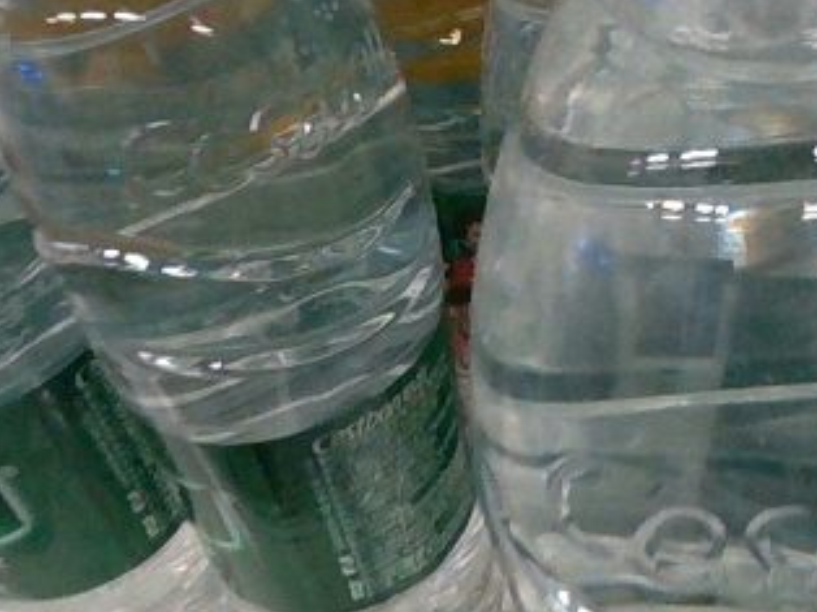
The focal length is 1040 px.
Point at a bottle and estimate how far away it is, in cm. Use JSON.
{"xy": [204, 113], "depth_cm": 13.7}
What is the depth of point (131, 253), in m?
0.147
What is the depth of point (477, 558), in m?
0.229
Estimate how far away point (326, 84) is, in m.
0.142
